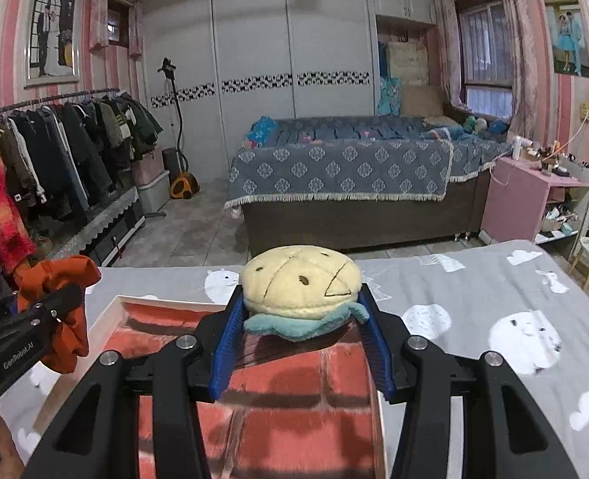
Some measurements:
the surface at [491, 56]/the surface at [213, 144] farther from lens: surface at [213, 144]
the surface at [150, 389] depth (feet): 0.2
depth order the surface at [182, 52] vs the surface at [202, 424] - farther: surface at [182, 52]
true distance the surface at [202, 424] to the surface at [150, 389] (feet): 0.6
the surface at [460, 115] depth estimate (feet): 8.2
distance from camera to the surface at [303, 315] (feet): 0.3
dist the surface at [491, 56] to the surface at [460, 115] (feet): 2.9
